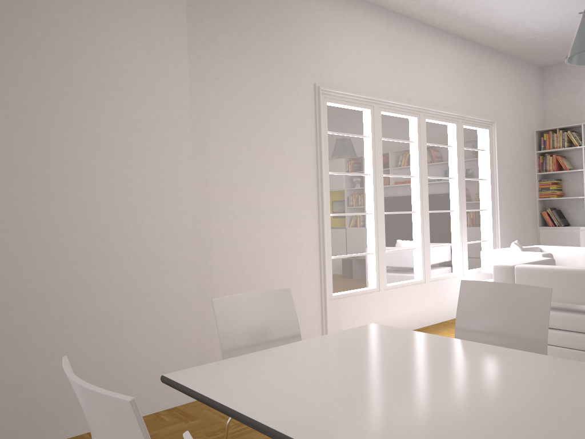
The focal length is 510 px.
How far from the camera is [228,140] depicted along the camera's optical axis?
13.4ft

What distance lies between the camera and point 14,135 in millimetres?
2918

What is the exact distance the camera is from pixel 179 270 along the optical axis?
3570mm

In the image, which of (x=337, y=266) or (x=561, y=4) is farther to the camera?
(x=561, y=4)

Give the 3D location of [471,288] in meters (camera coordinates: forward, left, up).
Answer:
(2.69, -0.95, -0.43)

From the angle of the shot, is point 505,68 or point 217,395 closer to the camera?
point 217,395

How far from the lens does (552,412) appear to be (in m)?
1.43

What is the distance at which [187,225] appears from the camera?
11.9 feet

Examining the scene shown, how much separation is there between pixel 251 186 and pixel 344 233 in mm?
1229

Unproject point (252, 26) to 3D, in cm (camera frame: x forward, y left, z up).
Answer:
(428, 34, 154)

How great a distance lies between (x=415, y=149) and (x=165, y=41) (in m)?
3.24

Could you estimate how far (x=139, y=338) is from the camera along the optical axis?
3.37 meters

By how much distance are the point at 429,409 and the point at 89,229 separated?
2427mm

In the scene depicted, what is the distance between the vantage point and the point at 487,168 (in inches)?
268

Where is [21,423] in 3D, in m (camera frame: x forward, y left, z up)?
(2.90, 1.55, -1.23)

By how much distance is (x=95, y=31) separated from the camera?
324cm

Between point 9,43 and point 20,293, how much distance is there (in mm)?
1442

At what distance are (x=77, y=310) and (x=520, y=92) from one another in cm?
674

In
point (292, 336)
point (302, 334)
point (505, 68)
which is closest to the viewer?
point (292, 336)

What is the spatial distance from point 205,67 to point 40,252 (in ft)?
6.13

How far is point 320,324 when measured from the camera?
4685 millimetres

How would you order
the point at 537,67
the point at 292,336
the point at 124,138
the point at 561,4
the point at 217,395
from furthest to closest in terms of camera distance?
1. the point at 537,67
2. the point at 561,4
3. the point at 124,138
4. the point at 292,336
5. the point at 217,395

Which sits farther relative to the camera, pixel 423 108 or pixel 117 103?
pixel 423 108
